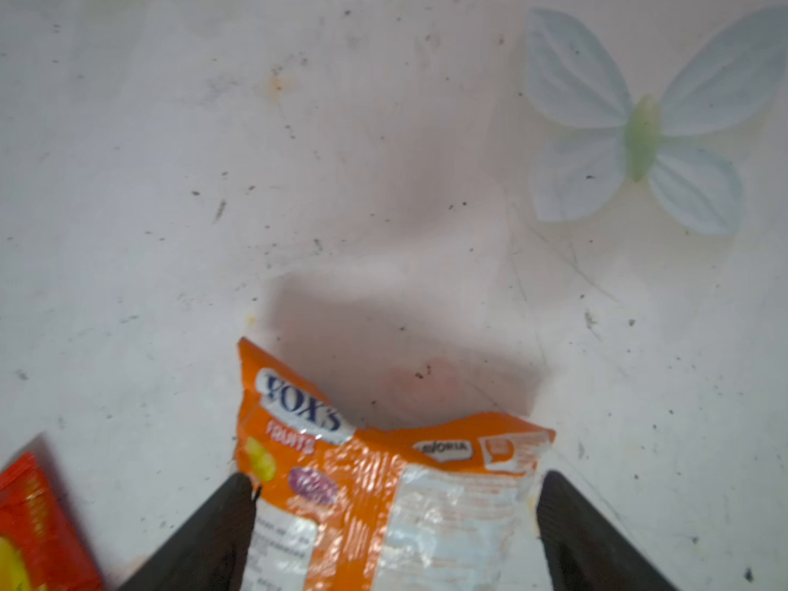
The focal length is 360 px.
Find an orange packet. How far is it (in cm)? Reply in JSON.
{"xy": [384, 508], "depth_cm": 12.5}
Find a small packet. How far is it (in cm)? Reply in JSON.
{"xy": [6, 544], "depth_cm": 17.6}
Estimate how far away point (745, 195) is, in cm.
14.9
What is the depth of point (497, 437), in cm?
13.6
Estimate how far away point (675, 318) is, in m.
0.15
